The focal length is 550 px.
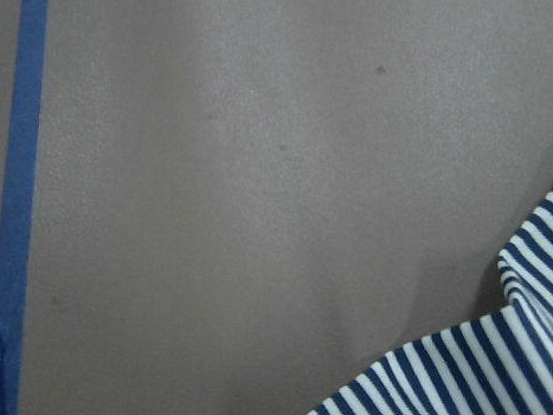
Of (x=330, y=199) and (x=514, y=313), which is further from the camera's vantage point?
(x=330, y=199)

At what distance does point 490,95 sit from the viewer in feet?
0.652

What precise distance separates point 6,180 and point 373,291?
125 millimetres

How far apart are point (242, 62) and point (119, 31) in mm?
46

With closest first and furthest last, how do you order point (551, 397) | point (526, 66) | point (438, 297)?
point (551, 397) < point (438, 297) < point (526, 66)

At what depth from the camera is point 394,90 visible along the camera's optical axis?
197mm

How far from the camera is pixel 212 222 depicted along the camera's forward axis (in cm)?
17.8

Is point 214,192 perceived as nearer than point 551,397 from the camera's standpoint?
No

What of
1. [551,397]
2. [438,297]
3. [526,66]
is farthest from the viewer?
[526,66]

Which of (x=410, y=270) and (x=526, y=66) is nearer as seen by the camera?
(x=410, y=270)

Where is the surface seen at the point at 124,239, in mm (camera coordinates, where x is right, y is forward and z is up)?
(-49, 175, -10)

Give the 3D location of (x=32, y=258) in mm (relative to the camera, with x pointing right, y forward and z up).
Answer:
(-77, 171, -16)

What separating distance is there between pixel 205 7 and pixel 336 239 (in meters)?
0.098

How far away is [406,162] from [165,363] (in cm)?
10.3

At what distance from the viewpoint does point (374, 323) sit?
0.173 meters

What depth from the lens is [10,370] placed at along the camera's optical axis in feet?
0.528

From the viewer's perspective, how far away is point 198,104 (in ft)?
0.622

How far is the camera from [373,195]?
0.185m

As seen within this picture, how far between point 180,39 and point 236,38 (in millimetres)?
20

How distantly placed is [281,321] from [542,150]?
10.8 cm

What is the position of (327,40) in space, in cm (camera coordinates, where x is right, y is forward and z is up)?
(1.8, 20.0, 6.1)

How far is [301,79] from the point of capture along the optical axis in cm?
19.5

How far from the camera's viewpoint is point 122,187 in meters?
0.179
